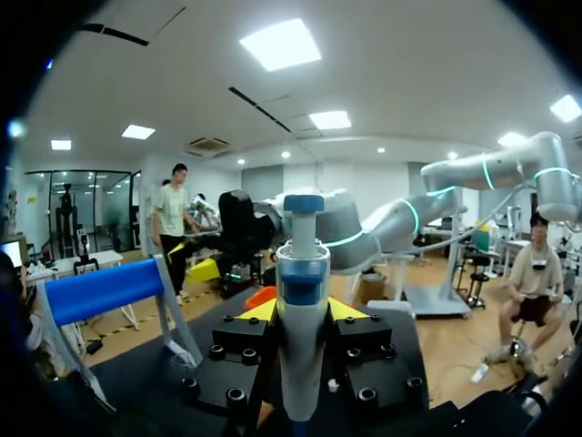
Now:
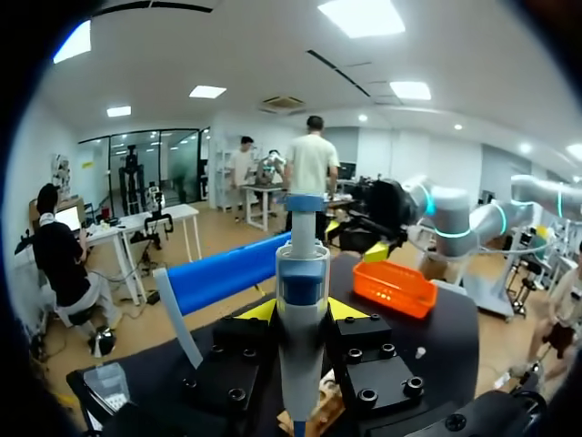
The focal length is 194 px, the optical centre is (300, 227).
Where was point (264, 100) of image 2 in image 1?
[190, 142]
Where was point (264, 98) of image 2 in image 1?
[190, 140]
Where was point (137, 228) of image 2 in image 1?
[68, 272]
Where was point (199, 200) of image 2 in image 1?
[132, 249]
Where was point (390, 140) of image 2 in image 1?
[314, 174]
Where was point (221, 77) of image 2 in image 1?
[151, 117]
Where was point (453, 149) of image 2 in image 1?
[378, 173]
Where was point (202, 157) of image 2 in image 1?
[134, 202]
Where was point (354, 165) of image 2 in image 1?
hidden
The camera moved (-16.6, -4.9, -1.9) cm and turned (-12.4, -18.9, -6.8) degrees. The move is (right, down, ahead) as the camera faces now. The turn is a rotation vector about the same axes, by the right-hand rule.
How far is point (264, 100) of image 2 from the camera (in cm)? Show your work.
Match in image 1: (190, 142)
Lens distortion: too large to triangulate
Depth ≈ 347.9 cm
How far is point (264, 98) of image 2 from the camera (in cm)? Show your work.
Match in image 1: (190, 140)
Lens distortion: too large to triangulate
Depth ≈ 335.5 cm
